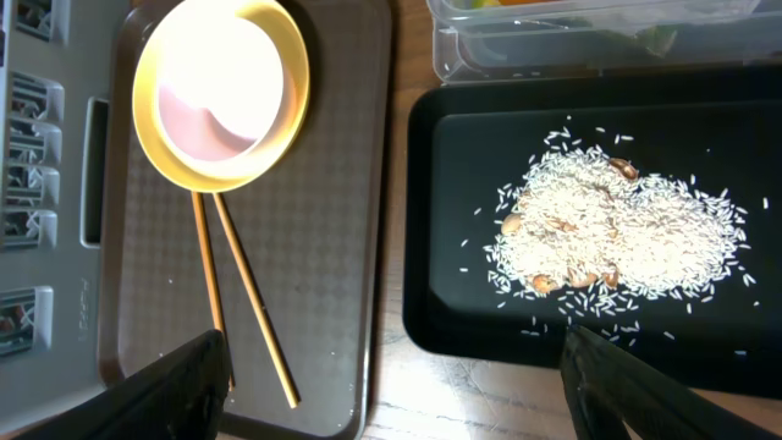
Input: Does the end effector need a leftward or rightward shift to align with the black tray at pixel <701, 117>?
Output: right
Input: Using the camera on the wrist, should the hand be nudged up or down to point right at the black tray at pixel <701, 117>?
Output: up
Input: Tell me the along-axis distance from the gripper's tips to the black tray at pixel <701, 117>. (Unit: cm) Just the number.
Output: 19.3
